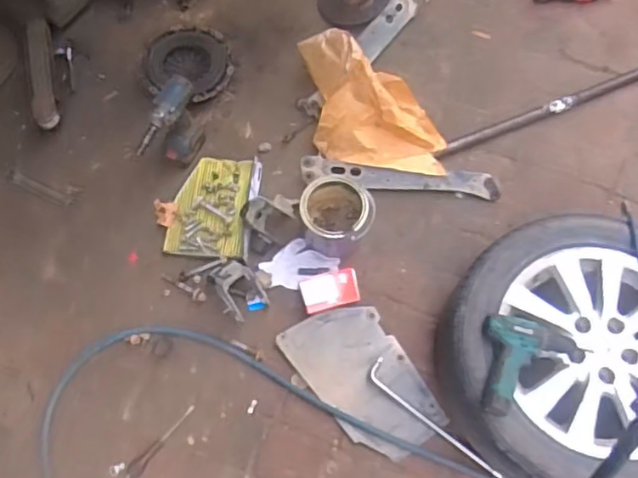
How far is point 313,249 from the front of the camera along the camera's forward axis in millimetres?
1469

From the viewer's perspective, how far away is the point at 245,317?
4.660ft

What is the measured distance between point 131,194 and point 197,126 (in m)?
0.234

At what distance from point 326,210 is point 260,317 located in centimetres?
29.4

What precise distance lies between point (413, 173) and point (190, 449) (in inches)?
31.72

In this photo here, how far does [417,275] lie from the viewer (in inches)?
55.84

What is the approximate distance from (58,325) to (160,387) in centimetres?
29.3

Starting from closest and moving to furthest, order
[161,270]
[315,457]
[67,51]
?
[315,457] < [161,270] < [67,51]

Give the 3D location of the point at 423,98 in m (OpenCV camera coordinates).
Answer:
(0.260, -0.352, 1.572)

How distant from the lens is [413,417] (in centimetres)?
135.5

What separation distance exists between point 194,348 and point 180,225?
0.290m

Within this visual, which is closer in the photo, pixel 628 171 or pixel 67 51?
pixel 628 171

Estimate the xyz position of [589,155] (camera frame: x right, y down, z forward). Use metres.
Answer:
(0.649, -0.200, 1.522)

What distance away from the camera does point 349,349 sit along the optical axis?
1.390m

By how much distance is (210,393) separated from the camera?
54.61 inches

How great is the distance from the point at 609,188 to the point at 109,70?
4.324ft

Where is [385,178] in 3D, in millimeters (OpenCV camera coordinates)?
(159, -145, 1510)

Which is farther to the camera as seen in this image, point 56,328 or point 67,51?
point 67,51

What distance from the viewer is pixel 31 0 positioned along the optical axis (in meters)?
1.646

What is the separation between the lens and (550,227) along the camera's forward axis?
4.176 feet

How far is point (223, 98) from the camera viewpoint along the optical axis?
5.221 feet

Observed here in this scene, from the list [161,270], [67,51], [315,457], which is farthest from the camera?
[67,51]

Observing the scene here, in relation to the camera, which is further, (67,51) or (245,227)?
(67,51)
